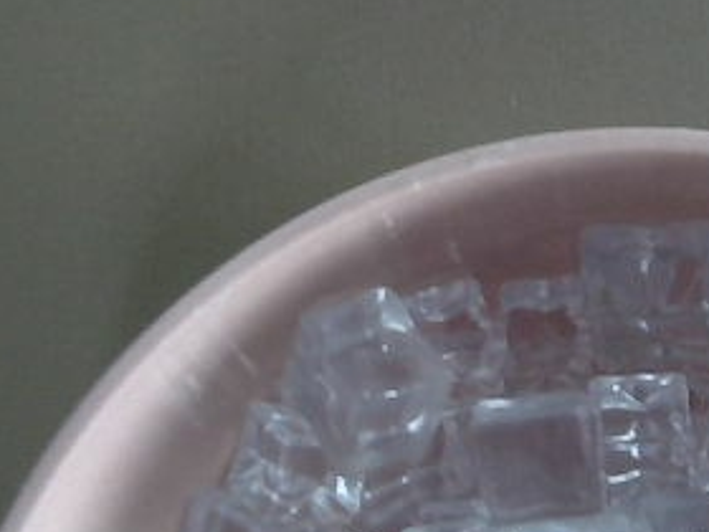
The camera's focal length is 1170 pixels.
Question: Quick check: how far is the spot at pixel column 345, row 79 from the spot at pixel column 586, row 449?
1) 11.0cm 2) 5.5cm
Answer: 1)

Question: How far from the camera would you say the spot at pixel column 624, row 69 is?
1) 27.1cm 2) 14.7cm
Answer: 1)

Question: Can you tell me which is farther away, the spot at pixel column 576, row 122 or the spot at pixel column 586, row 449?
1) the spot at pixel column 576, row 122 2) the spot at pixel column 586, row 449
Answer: 1)

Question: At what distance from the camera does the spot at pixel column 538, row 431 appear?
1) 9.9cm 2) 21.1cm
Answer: 2)

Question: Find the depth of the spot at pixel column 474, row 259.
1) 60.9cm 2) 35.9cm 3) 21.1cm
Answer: 3)

